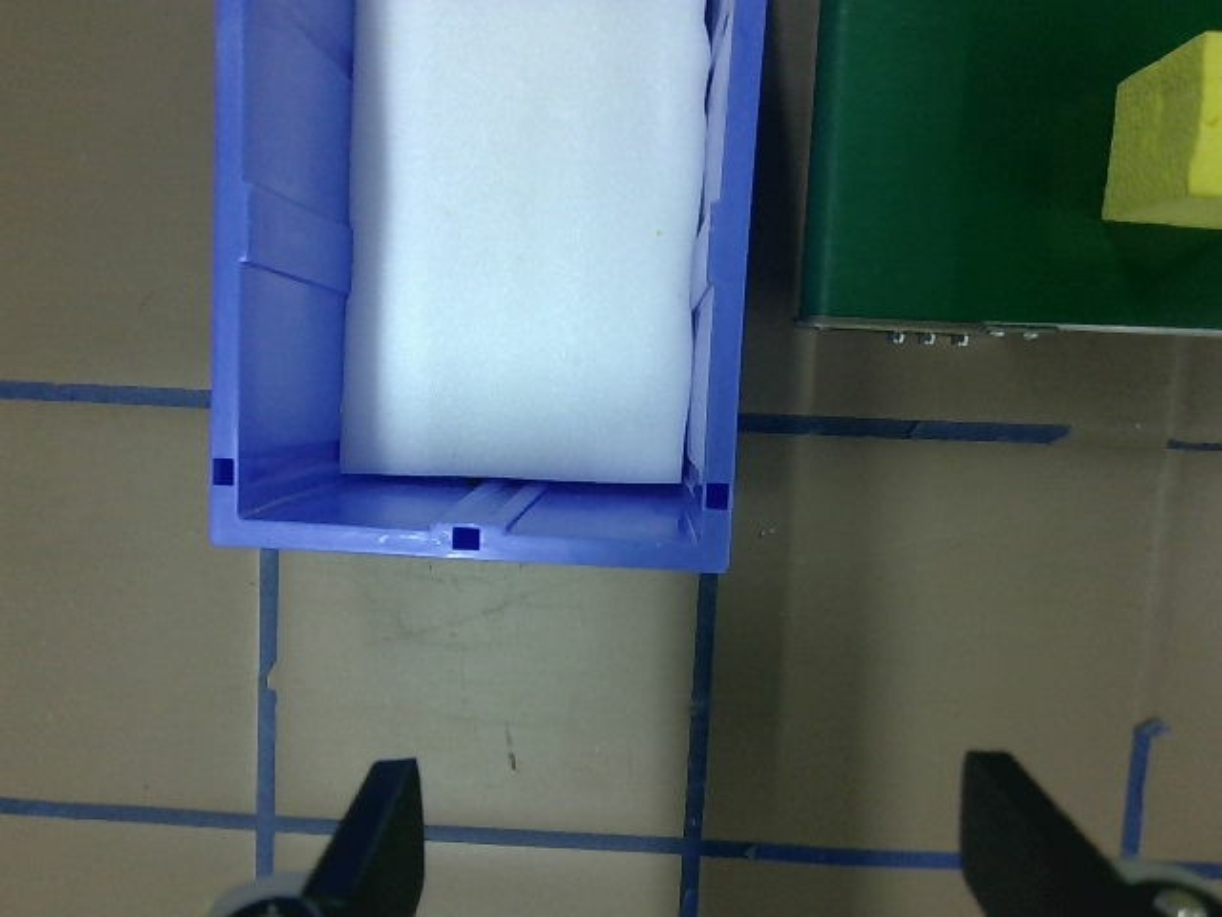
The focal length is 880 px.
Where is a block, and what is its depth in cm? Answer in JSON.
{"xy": [1169, 142], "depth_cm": 32.5}
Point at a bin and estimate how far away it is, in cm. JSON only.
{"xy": [287, 287], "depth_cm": 36.8}
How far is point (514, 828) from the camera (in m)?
0.49
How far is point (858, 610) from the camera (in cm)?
47.2
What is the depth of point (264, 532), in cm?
33.5
